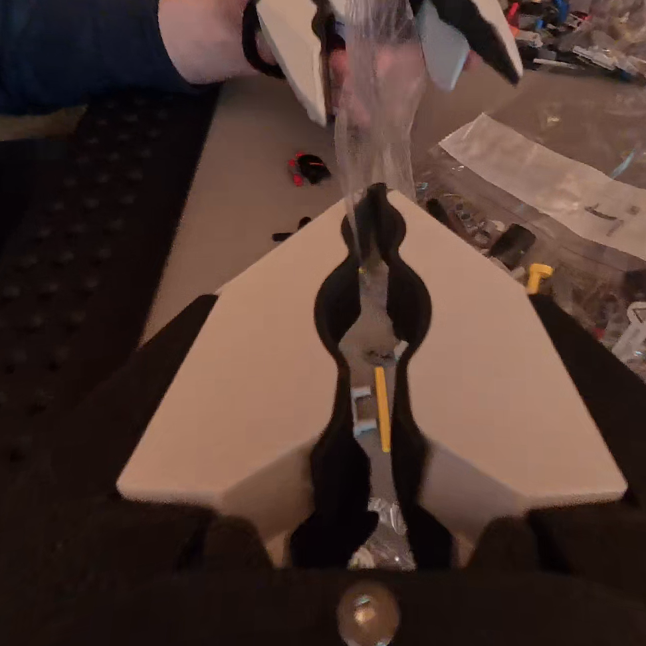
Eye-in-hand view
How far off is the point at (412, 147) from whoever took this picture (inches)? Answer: about 13.5 inches
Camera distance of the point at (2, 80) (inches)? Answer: about 15.9 inches
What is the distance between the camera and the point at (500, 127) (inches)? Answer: about 12.6 inches
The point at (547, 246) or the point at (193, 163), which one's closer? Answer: the point at (547, 246)
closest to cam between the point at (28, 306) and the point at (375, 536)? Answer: the point at (375, 536)
